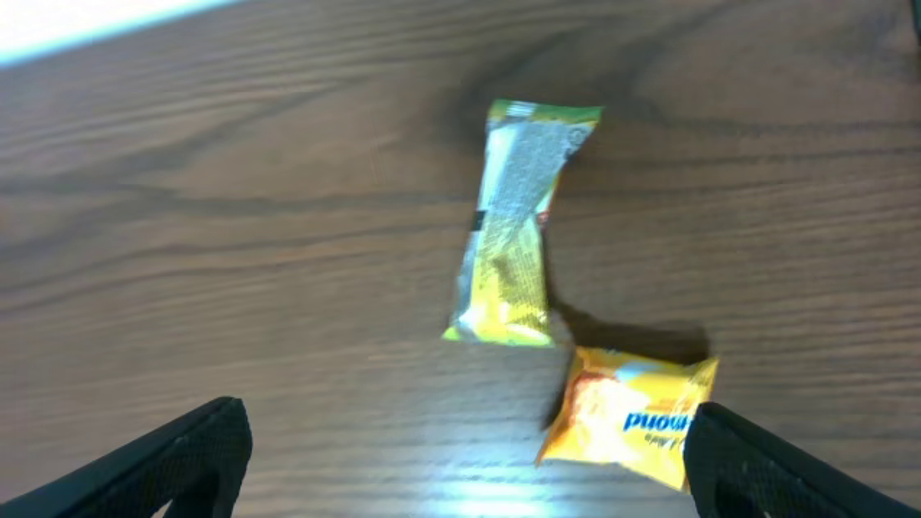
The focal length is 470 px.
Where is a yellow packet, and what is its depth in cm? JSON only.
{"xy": [635, 394], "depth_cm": 20.0}
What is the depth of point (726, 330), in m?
0.221
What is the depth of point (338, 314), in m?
0.256
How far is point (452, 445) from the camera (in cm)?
24.2
